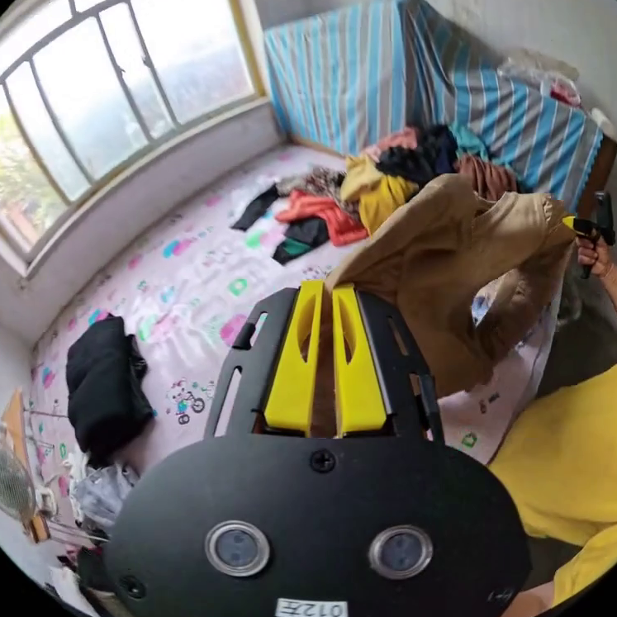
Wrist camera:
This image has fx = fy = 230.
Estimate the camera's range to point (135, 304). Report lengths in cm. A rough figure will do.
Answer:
116 centimetres
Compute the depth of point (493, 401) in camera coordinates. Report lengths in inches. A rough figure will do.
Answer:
21 inches
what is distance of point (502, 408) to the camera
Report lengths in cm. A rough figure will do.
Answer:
51 centimetres
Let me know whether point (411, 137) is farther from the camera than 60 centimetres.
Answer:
yes
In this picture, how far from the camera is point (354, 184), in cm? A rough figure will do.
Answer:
84 centimetres
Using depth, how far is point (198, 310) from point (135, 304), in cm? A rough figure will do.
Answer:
54 centimetres
